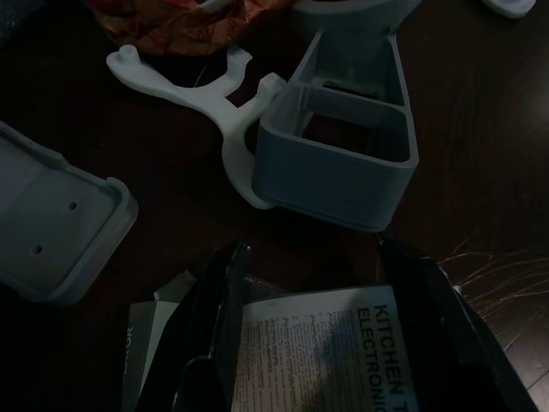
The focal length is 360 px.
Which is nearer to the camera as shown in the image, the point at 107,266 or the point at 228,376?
the point at 228,376

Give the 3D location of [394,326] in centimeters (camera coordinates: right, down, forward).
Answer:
(3.2, 3.2, 9.6)

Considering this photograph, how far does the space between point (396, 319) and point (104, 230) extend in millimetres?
93

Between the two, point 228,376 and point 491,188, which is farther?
point 491,188

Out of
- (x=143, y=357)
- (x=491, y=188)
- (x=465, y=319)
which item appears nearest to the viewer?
(x=465, y=319)

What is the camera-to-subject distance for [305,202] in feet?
0.368

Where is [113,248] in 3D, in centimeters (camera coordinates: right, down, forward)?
(-5.4, 1.4, 12.1)

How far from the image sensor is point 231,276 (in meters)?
0.087

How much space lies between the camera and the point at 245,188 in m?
0.131

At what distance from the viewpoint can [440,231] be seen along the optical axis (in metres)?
0.132

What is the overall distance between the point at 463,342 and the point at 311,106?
0.295ft

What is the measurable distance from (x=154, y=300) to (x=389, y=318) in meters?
0.069

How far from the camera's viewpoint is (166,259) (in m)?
0.123

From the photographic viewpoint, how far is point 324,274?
0.124 meters

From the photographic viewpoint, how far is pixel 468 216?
0.136 m

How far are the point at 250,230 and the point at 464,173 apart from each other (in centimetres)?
9.1

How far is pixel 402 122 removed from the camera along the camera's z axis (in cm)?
11.7
